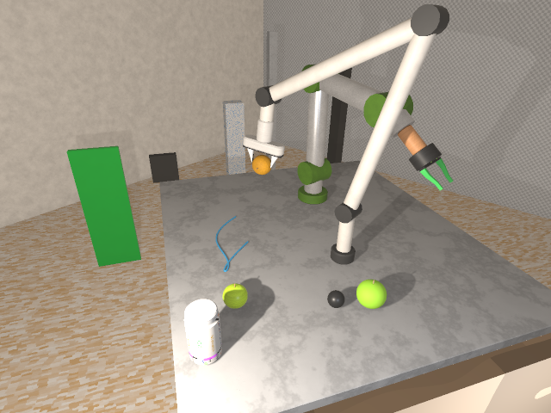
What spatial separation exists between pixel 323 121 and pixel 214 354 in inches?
32.96

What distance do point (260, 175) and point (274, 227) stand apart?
17.55 inches

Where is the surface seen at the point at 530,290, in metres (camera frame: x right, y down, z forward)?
(0.680, 0.224, 0.925)

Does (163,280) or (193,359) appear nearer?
(193,359)

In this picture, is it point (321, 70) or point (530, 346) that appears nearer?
point (530, 346)

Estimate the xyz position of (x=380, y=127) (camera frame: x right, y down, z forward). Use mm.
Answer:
(241, -180, 792)

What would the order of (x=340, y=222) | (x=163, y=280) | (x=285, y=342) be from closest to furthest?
(x=285, y=342)
(x=340, y=222)
(x=163, y=280)

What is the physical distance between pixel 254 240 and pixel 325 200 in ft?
1.228

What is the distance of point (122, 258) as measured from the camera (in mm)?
2332

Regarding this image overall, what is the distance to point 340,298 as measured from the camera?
834 millimetres

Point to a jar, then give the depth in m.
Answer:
[203,331], 0.658 m

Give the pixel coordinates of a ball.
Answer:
(336,298)

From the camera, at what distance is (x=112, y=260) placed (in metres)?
2.314

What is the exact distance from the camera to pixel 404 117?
90.3 centimetres

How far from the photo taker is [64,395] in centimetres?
152.3

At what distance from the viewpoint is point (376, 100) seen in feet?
2.984

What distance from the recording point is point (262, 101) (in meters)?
0.989

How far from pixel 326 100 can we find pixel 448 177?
0.482 metres

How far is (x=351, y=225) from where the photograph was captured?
0.961 meters
